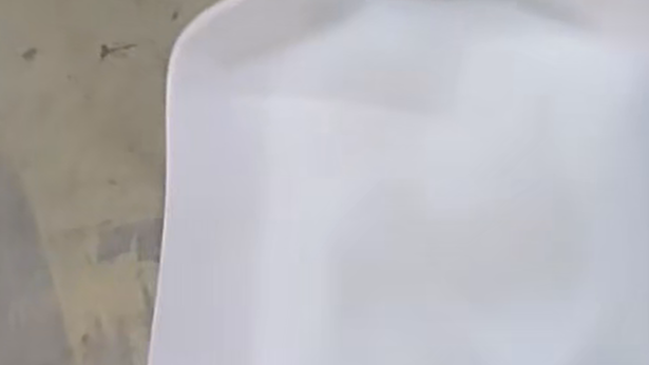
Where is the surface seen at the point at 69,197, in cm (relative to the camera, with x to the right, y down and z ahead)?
(-43.1, 3.3, 150.8)

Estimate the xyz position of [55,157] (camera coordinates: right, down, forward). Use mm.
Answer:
(-458, -36, 1531)

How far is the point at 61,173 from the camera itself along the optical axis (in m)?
1.52

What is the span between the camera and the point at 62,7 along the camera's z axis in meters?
1.60

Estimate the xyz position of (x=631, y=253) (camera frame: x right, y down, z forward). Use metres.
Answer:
(0.361, 0.082, 0.895)

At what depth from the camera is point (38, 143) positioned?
1.54m

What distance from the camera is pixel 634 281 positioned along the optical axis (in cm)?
88.8

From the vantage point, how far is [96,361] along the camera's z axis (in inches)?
56.60

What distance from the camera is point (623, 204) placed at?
0.90m

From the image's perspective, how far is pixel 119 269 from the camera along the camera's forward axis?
1.46 meters

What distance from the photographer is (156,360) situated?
940mm

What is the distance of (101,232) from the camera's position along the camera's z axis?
1.48 metres

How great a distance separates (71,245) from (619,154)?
0.98m
